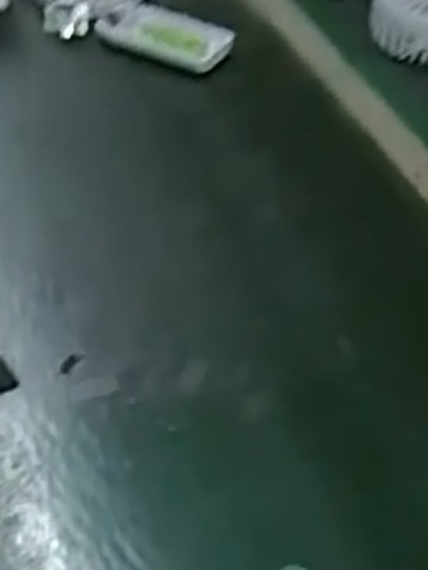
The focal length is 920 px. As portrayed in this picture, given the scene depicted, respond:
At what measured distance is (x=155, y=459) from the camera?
40.5 cm

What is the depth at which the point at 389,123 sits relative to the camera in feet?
1.962

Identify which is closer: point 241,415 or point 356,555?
point 356,555

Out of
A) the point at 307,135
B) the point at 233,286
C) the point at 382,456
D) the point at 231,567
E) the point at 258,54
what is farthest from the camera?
the point at 258,54

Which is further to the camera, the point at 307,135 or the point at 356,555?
the point at 307,135

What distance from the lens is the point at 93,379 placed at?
434 millimetres

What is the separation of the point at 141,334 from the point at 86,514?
104 millimetres

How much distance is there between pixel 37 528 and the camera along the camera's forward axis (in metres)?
0.374

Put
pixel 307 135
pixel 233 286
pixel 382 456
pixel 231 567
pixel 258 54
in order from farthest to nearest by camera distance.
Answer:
1. pixel 258 54
2. pixel 307 135
3. pixel 233 286
4. pixel 382 456
5. pixel 231 567

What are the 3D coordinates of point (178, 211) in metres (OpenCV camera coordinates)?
(-0.020, -0.041, 0.518)

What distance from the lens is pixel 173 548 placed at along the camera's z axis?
0.372m

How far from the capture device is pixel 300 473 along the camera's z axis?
403 millimetres

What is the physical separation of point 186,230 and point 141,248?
28 mm

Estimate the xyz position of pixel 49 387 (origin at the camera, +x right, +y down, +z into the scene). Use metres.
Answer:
(-0.077, 0.049, 0.430)

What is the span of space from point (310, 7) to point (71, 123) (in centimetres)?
30.1

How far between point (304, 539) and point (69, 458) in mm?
107

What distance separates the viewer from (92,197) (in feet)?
1.728

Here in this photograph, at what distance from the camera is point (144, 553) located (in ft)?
1.209

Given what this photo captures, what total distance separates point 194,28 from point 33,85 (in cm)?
12.3

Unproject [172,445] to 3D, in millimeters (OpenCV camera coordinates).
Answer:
(-19, 72, 410)

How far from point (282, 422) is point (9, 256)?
0.572 ft

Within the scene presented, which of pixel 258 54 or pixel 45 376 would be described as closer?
pixel 45 376

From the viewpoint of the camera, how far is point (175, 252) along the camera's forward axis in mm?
496
